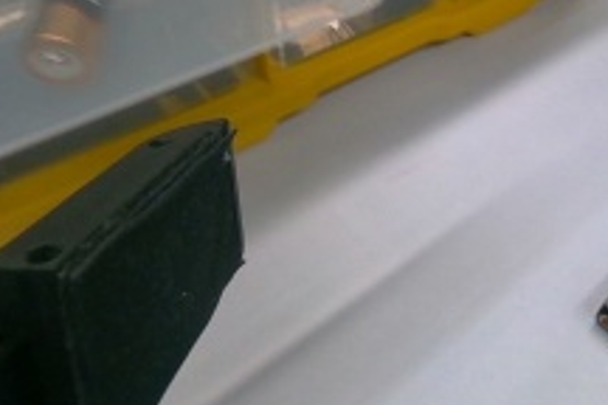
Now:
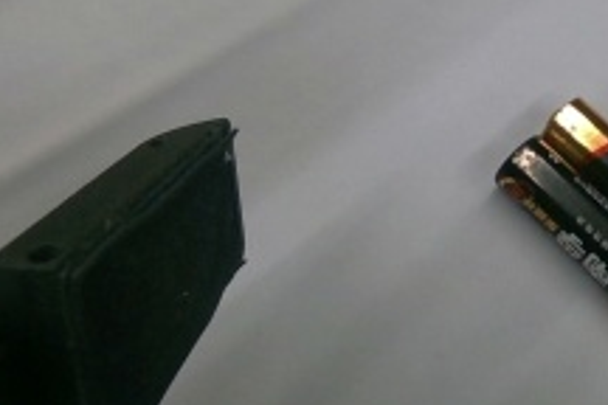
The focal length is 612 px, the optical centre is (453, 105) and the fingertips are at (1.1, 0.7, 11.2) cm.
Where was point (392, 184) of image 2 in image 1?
[533, 321]
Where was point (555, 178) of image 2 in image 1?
out of view
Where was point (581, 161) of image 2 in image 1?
out of view
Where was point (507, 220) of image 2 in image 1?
[604, 339]
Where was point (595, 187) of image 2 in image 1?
out of view
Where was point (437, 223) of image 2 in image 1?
[565, 342]
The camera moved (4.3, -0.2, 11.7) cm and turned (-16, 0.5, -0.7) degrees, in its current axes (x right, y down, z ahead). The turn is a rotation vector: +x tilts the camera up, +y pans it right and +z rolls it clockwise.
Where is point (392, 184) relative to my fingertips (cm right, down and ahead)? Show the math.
Same point in image 1: (533, 321)
Lens distortion: small
Without the rotation = (533, 321) rotated by (16, -0.5, 0.7) degrees = (522, 143)
Parallax in x = 522 - 392 = 130 px
Pixels from centre = 522 - 453 = 69 px
Depth = (focal length * move right - pixels from centre * move ahead) / parallax = (612 * 4.3 - 69 * 11.7) / 130 = (2631.6 - 807.3) / 130 = 1824.3 / 130 = 14.0 cm
Right of the camera = (x - centre x) * depth / focal length = (392 - 453) * 14.0 / 612 = -1.4 cm
Down from the camera = (y - centre y) * depth / focal length = (184 - 105) * 14.0 / 612 = 1.8 cm
From the fingertips = (right, down, depth) - fingertips = (-1.4, 1.8, 14.0) - (1.1, 0.7, 11.2) = (-2.5, 1.1, 2.8) cm
Between the fingers? no
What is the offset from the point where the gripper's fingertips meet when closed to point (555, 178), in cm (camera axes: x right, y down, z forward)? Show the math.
Same point in image 1: out of view, so can't triangulate
Depth: about 13.2 cm
Right of the camera = (x - centre x) * depth / focal length = (555 - 453) * 13.2 / 612 = 2.2 cm
Down from the camera = (y - centre y) * depth / focal length = (178 - 105) * 13.2 / 612 = 1.6 cm
From the fingertips = (right, down, depth) - fingertips = (2.2, 1.6, 13.2) - (1.1, 0.7, 11.2) = (1.1, 0.9, 2.0) cm
Between the fingers? no
